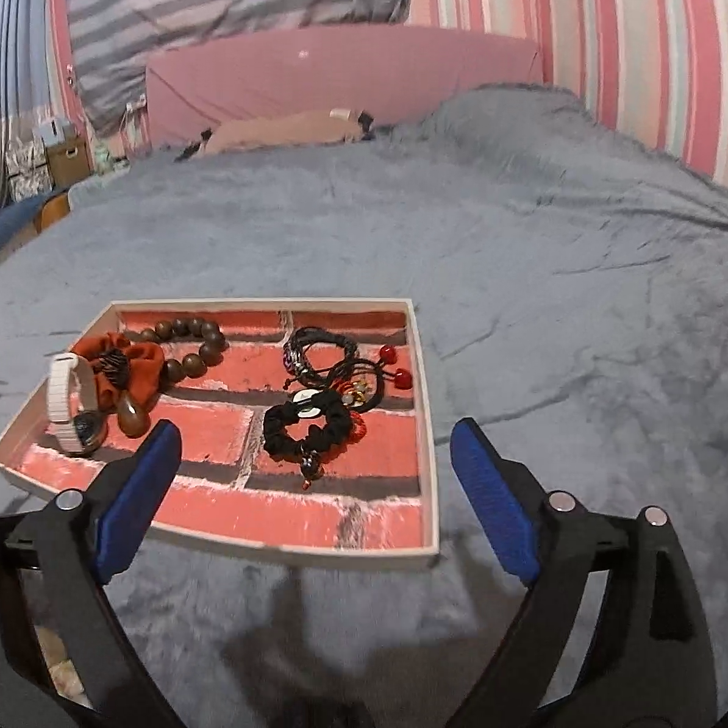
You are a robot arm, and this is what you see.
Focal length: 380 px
Looking at the pink headboard and the orange scrunchie located at <144, 357>, what sits nearer the lens is the orange scrunchie.
The photo places the black scrunchie located at <280, 446> at a depth of 25 cm.
To grasp the black scrunchie located at <280, 446>, the gripper must open about 6 cm.
